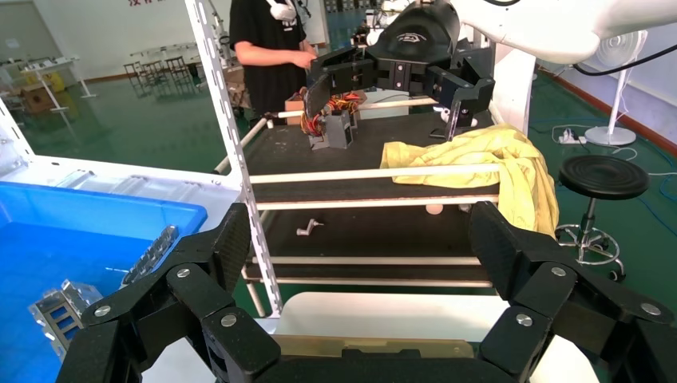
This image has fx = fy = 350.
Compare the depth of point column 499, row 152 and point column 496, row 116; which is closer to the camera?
point column 499, row 152
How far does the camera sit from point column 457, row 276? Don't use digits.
one thousand two hundred eighty-seven millimetres
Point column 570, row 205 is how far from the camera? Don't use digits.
two thousand one hundred eighty-three millimetres
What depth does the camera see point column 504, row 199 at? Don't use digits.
one thousand forty-six millimetres
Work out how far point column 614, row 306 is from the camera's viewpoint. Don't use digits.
ninety-three millimetres
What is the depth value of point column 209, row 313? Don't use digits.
eighty-eight millimetres
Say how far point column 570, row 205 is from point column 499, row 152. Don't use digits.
one thousand four hundred ninety-nine millimetres
